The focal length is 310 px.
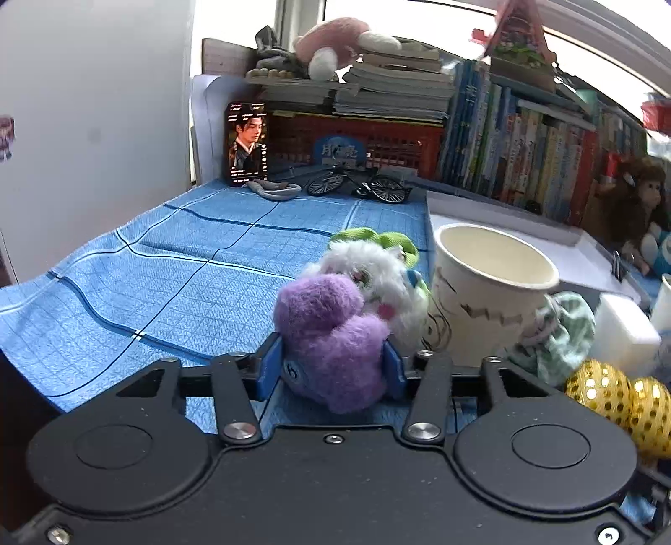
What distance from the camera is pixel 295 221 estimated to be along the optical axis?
38.7 cm

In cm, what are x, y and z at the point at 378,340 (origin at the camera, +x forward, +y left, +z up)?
(14.4, -2.1, -3.5)

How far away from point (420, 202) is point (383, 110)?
180mm

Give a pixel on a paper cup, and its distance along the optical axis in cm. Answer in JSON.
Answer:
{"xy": [486, 294], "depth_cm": 13.4}

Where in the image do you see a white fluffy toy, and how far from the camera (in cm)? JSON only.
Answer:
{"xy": [373, 277], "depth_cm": 17.8}

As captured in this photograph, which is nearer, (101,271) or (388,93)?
(101,271)

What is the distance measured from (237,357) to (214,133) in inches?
19.84

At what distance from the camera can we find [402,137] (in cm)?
53.8

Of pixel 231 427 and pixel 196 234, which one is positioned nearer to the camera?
pixel 231 427

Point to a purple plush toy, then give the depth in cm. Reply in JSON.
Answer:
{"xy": [331, 335], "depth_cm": 14.6}

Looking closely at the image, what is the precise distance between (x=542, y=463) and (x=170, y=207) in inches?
17.39

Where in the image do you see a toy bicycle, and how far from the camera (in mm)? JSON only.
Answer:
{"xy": [360, 187], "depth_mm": 524}

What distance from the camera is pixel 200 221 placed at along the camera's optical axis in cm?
36.2

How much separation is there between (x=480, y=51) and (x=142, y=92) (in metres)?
0.679

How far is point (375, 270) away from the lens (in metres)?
0.180

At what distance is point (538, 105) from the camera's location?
48.0 centimetres

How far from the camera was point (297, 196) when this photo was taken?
48.0 centimetres

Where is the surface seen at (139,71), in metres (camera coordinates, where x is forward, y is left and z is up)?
(0.283, 0.247, 0.245)

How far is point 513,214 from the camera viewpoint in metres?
0.442

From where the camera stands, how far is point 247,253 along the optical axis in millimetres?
311

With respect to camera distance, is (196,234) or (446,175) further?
(446,175)
